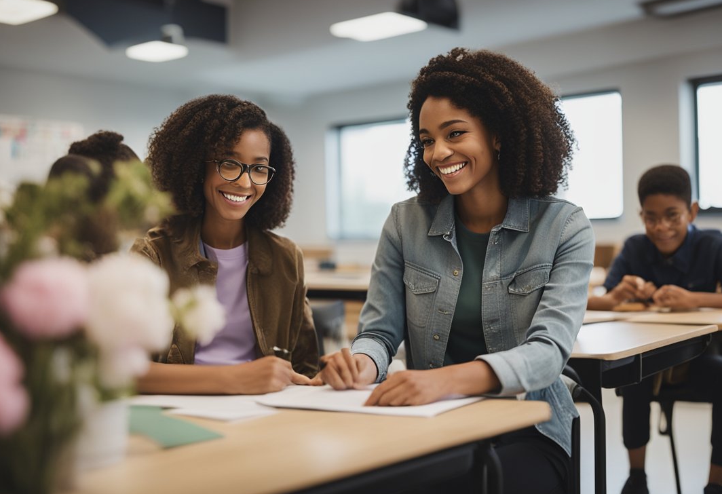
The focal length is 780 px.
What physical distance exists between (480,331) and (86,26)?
5369 millimetres

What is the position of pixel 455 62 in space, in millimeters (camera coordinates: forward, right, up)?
(1778, 215, 418)

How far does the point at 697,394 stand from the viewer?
9.06 feet

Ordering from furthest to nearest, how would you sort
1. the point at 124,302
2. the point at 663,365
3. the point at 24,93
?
the point at 24,93
the point at 663,365
the point at 124,302

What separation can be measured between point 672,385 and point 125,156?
202 centimetres

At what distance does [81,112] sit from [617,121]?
5.32 meters

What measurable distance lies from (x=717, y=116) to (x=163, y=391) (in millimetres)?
6195

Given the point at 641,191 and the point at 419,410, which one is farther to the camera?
the point at 641,191

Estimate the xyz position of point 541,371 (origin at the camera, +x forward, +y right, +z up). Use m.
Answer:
(1.42, 0.33, -0.23)

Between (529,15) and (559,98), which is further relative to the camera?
(529,15)

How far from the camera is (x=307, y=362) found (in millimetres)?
2064

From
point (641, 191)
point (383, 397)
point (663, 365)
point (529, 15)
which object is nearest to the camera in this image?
point (383, 397)

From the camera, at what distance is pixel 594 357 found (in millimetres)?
1806

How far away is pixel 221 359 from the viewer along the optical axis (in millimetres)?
1885

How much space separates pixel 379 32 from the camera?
6.24 m

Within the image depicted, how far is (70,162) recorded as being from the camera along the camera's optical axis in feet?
5.92

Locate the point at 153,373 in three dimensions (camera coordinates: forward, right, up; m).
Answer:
(1.50, -0.40, -0.24)

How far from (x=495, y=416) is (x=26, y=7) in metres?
5.34

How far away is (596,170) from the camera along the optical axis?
727 centimetres

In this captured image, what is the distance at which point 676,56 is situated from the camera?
6567mm

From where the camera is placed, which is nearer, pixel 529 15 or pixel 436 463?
pixel 436 463

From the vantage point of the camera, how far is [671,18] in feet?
20.8

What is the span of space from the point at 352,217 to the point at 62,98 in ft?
11.4
